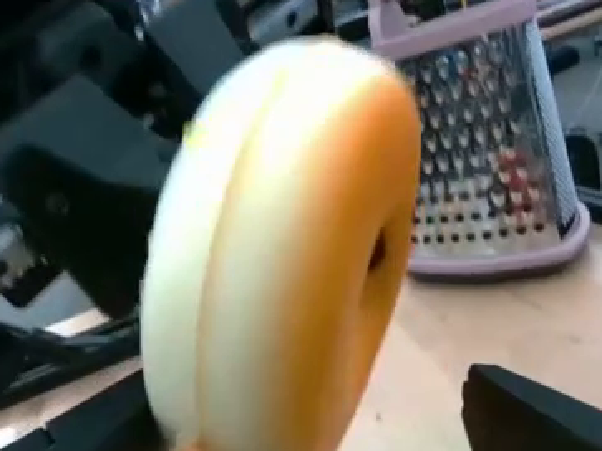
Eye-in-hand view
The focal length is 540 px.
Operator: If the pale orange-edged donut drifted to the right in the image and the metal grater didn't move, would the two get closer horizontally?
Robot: Yes.
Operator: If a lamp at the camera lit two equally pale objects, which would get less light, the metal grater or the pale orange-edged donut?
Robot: The metal grater.
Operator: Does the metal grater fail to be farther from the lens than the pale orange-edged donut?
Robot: No.
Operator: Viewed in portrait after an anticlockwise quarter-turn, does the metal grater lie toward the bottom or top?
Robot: Top.
